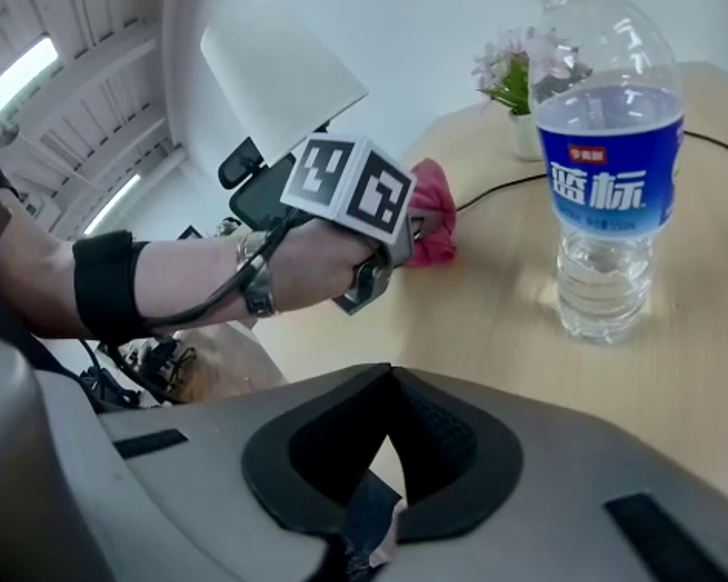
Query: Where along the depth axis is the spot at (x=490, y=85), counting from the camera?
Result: approximately 228 millimeters
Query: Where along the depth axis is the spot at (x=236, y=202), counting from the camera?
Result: approximately 1219 millimeters
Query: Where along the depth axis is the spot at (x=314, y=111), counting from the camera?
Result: approximately 180 millimeters
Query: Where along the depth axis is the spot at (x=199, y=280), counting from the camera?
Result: approximately 150 millimeters
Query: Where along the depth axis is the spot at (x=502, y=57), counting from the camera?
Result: approximately 180 millimeters
